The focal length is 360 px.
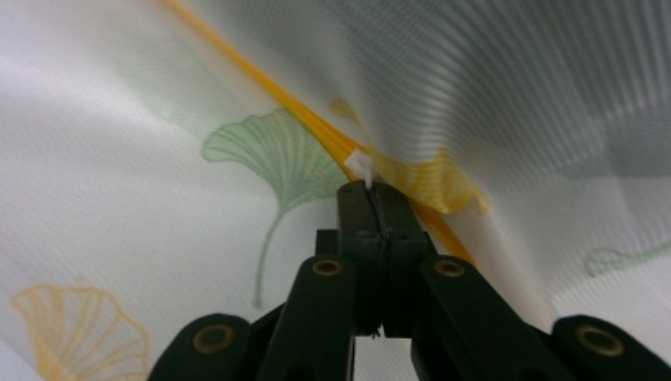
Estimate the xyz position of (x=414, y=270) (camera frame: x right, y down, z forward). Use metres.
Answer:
(0.017, 0.017, 0.075)

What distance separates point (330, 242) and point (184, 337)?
39mm

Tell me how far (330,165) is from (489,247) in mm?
49

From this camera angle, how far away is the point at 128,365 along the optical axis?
111mm

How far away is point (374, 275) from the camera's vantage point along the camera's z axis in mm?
78

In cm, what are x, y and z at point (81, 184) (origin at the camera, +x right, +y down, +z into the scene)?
(-7.5, -0.2, 10.4)

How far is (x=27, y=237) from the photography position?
0.104 m

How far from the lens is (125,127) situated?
104 millimetres

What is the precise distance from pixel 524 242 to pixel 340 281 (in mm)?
59

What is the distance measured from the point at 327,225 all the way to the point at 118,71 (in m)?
0.075

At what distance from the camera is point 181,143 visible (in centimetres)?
10.6

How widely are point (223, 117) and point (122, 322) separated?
7.0cm

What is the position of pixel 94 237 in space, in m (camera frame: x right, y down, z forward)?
(-0.072, 0.014, 0.106)

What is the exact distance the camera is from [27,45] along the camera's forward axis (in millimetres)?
100

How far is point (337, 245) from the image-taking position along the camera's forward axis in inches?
3.28

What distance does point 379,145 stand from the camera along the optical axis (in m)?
0.087

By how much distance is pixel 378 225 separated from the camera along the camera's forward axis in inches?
3.17

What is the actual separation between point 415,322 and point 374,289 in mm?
11
